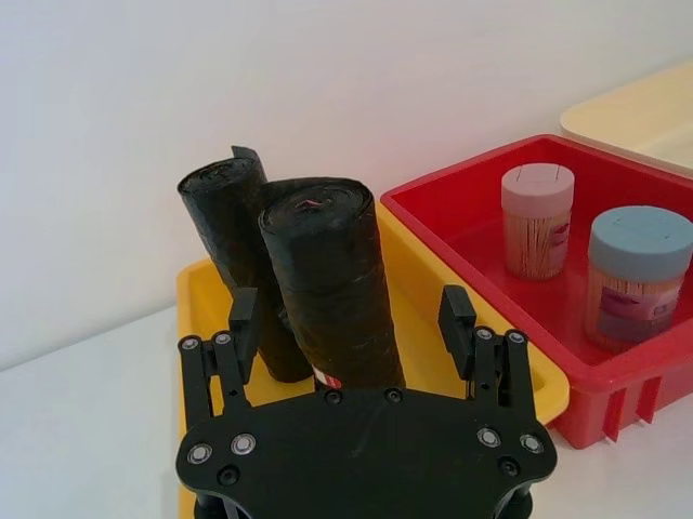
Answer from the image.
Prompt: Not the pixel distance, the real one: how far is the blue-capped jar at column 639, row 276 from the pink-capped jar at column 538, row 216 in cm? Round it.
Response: 8cm

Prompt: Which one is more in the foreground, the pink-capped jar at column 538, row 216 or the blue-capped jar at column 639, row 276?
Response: the blue-capped jar

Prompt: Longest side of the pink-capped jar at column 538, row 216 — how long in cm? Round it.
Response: 9cm

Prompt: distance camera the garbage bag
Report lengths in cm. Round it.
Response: 16cm

